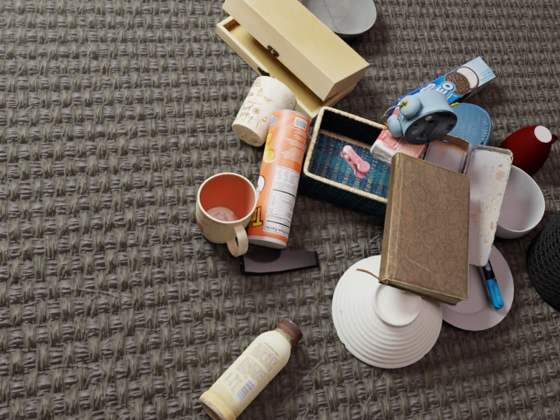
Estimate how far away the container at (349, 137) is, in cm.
111.4
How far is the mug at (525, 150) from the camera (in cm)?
124.4
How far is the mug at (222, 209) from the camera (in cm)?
98.0
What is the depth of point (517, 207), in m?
1.137
